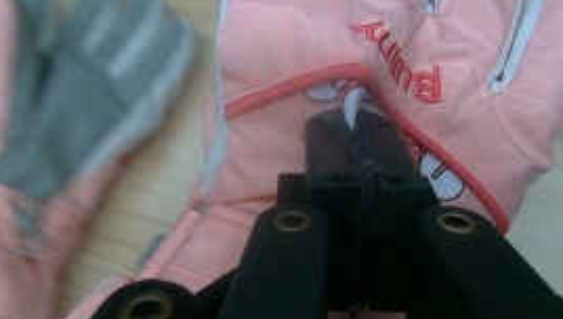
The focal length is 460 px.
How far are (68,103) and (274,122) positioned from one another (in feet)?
0.49

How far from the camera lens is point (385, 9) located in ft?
0.40

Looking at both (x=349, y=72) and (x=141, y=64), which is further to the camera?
(x=141, y=64)

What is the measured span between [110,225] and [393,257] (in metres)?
0.18

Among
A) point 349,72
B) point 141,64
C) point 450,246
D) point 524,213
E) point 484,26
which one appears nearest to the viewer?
point 450,246

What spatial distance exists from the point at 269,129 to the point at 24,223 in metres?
0.14

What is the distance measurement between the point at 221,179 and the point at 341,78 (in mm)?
40

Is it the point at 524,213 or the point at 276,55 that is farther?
the point at 524,213

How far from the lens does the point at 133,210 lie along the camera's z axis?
233 millimetres

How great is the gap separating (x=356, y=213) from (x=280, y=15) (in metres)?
0.06

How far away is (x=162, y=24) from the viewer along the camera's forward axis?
10.16 inches

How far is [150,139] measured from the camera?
0.25 metres

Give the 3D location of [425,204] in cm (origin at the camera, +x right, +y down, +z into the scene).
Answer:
(2.4, 0.8, 7.7)

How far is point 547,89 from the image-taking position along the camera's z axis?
0.402 ft

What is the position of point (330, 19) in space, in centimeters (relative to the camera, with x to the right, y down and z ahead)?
(1.3, -3.6, 11.5)

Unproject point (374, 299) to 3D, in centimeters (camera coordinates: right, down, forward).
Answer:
(1.7, 2.5, 8.2)

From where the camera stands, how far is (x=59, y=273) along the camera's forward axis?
21.3 centimetres

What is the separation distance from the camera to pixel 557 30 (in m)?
0.13

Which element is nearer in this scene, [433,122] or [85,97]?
[433,122]

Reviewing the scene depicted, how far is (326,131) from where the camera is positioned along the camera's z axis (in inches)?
3.83

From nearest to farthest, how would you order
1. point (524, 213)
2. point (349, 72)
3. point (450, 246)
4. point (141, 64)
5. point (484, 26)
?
point (450, 246)
point (349, 72)
point (484, 26)
point (524, 213)
point (141, 64)

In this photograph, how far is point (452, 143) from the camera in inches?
4.56

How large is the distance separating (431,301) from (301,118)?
0.189 feet
